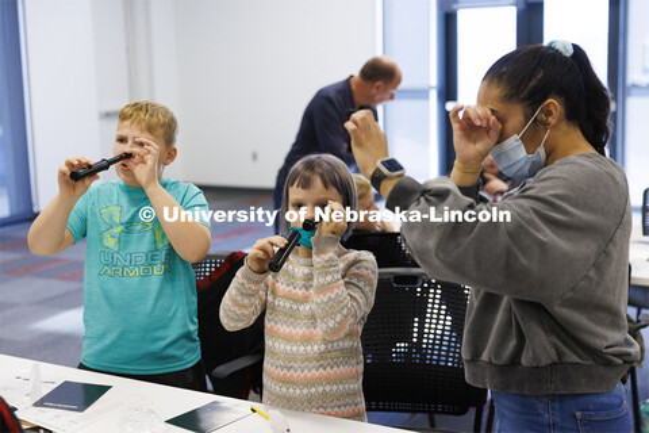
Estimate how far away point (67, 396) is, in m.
1.534
